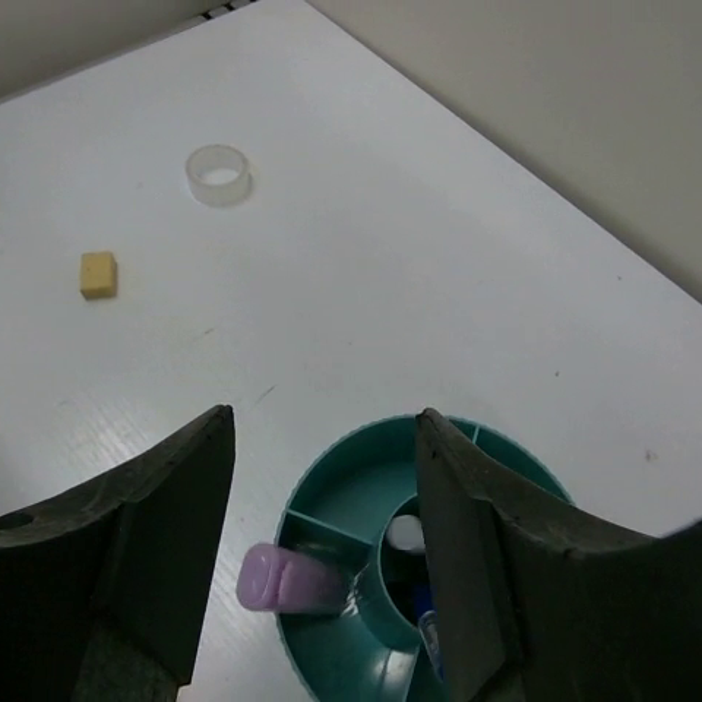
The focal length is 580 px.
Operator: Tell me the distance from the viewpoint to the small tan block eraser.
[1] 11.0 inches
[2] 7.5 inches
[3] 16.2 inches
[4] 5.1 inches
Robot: 3
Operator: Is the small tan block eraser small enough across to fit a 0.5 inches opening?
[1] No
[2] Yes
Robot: 1
